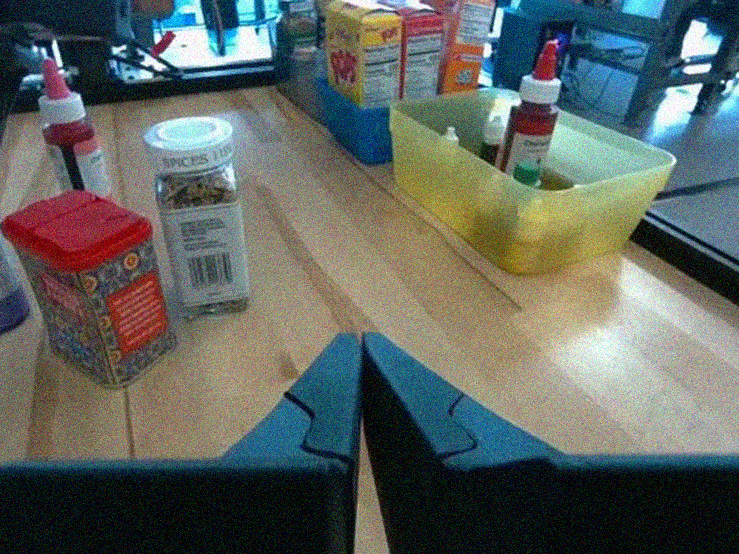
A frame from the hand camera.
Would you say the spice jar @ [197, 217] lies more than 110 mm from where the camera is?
Yep
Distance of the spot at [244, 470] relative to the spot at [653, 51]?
3248 mm
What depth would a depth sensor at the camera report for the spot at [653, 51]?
2693 mm
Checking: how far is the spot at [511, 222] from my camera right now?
327 mm
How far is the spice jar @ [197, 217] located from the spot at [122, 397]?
99 mm
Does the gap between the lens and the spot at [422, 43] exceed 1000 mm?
Nope
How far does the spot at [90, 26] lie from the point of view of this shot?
216 mm
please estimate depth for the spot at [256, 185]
437 mm
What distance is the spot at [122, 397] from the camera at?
242 mm
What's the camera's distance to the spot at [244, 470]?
34 mm
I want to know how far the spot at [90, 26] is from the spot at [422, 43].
301 mm
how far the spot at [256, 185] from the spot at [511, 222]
224 mm
